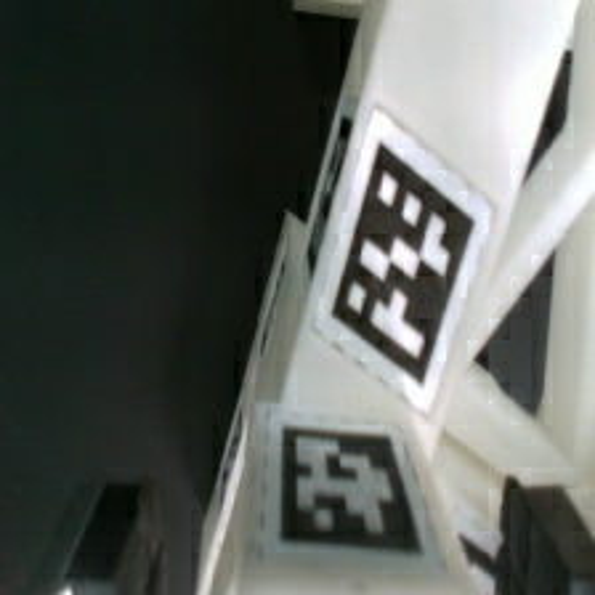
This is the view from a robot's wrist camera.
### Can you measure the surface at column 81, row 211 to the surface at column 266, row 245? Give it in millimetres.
Looks like 75 millimeters.

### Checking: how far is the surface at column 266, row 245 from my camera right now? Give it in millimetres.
176 millimeters, roughly.

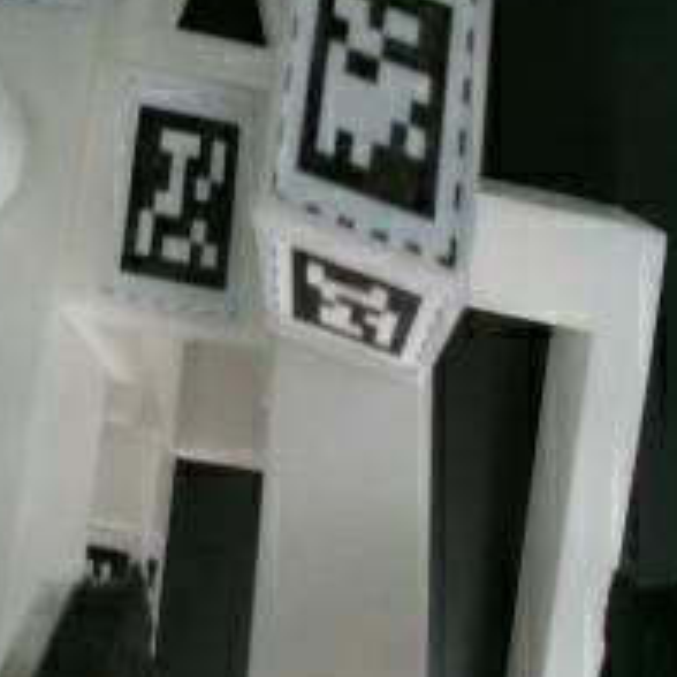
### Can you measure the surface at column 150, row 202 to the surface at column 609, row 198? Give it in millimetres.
Looks like 163 millimeters.

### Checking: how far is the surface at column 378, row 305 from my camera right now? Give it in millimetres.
84 millimeters, roughly.

